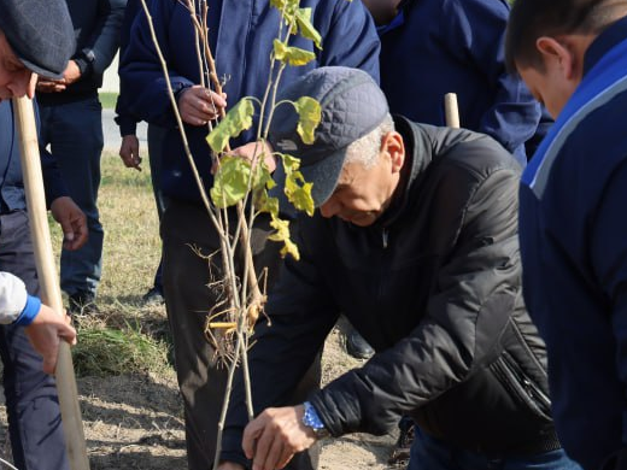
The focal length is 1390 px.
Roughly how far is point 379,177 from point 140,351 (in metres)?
4.02

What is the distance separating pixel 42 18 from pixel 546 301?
1538 mm

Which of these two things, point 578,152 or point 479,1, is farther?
point 479,1

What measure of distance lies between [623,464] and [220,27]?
9.54ft

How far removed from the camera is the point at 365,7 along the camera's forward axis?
17.3 feet

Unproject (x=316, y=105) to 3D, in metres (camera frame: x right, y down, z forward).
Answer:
(0.00, -0.26, 2.83)

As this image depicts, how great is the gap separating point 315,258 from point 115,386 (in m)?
3.49

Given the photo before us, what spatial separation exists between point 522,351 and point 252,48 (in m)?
2.07

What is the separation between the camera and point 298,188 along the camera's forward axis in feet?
9.38

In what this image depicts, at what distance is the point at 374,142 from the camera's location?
298 cm

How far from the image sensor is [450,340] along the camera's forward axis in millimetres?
2937

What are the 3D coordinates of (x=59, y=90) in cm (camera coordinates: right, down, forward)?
(-119, -68, 647)

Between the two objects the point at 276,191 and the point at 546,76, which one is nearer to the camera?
the point at 546,76

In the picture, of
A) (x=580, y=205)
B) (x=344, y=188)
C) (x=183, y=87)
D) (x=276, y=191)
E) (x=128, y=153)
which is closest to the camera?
(x=580, y=205)

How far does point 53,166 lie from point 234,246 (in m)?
3.26

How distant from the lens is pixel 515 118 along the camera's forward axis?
5078 millimetres

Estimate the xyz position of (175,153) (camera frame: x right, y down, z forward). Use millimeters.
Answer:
(-505, -297, 5064)

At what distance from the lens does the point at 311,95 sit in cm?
296

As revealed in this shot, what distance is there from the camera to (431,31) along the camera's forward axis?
520cm

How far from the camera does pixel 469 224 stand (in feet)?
9.93

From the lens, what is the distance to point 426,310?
3.12 metres

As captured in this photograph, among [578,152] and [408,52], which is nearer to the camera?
[578,152]

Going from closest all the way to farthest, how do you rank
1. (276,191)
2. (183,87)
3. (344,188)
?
(344,188), (276,191), (183,87)
